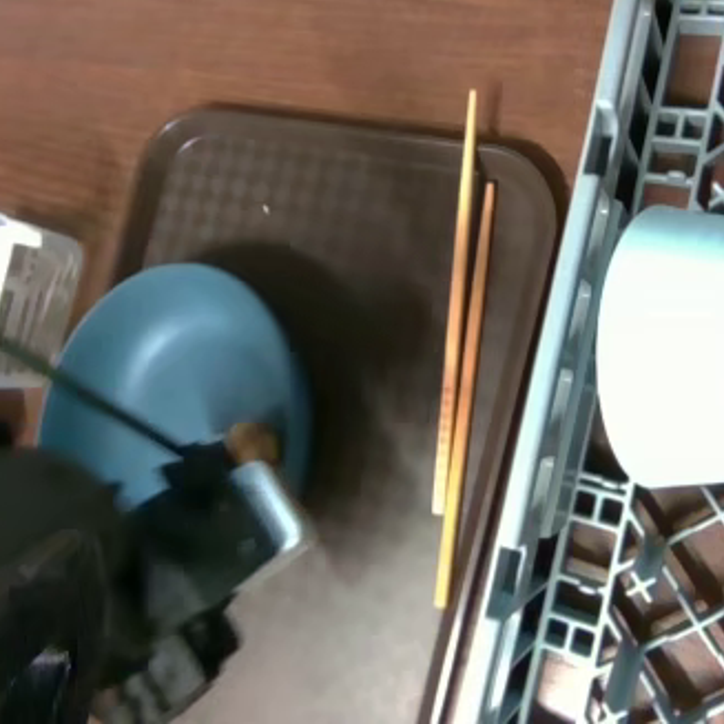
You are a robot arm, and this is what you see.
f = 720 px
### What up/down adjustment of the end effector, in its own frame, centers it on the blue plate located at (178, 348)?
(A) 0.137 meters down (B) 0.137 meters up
A

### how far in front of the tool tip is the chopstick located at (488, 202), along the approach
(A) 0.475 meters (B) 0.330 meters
B

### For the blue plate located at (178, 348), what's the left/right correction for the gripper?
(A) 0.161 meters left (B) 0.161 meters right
A

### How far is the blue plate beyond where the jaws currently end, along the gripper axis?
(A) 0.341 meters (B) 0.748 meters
A

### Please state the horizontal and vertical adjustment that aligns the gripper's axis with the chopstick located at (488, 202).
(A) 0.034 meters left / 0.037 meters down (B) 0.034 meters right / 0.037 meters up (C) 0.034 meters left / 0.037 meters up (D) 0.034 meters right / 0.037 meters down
D

